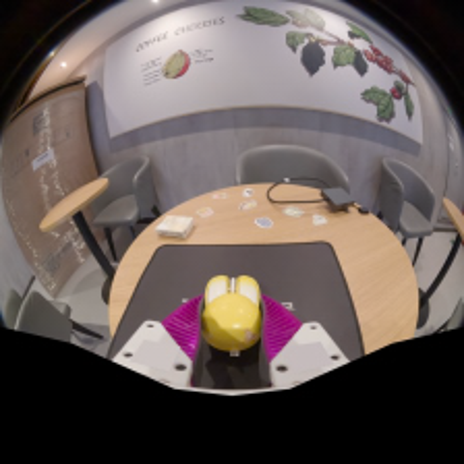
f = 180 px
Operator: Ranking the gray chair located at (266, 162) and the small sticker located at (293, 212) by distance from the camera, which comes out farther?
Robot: The gray chair
